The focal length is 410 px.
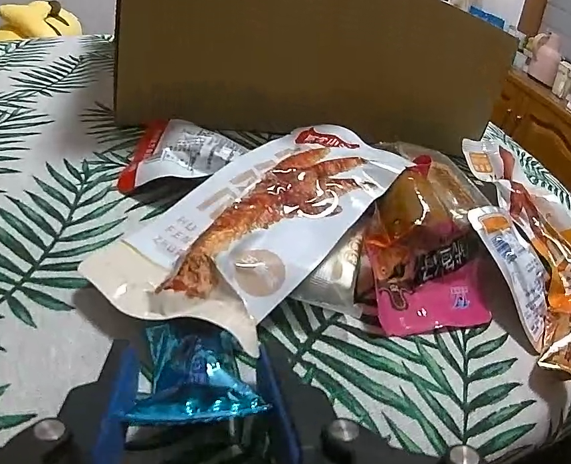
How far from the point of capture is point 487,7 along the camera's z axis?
1761 mm

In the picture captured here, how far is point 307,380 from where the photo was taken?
13.3cm

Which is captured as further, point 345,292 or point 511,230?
point 511,230

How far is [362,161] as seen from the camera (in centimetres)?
20.6

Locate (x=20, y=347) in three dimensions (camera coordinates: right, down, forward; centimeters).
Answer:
(-8.6, 3.8, 11.0)

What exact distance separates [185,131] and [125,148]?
0.038 metres

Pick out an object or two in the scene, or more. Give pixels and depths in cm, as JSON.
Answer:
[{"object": "open cardboard box", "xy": [291, 40], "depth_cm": 22.9}, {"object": "yellow plush toy", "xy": [35, 20], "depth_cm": 71.5}, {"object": "small blue foil packet", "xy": [191, 379], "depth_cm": 10.4}, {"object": "large white fish-snack bag", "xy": [258, 226], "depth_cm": 15.6}]

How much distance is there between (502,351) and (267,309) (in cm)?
12.0

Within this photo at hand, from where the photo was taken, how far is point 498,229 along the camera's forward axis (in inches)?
8.12

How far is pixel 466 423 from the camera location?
0.135 m

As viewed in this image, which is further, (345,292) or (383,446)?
(345,292)

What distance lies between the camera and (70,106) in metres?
0.247

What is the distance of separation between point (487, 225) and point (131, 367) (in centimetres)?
18.5

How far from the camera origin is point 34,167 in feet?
0.603

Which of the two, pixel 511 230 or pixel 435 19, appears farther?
pixel 435 19

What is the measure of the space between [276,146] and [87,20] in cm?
196.9

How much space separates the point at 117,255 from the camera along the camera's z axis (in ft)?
0.474

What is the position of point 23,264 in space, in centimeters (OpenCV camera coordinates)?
(-10.2, 1.3, 13.6)
